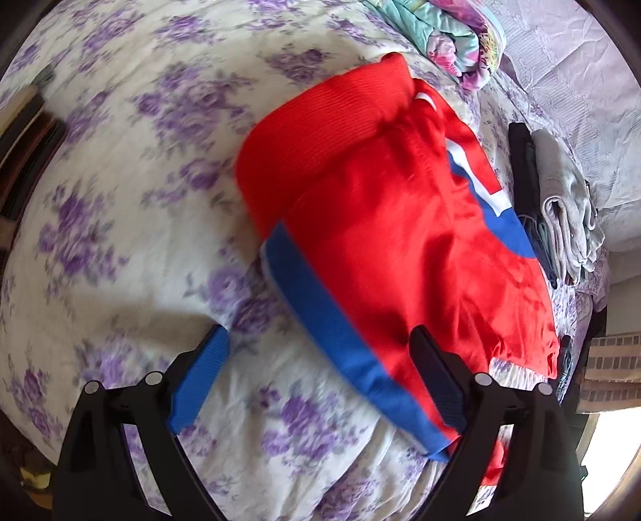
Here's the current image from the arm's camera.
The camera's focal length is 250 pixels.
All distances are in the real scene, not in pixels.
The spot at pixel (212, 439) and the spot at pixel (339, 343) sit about 7.9 centimeters from each other.
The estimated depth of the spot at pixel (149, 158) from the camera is 9.4 centimeters.
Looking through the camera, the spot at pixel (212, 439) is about 8.8 centimeters away.
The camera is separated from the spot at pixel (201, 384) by 7.7 centimeters.
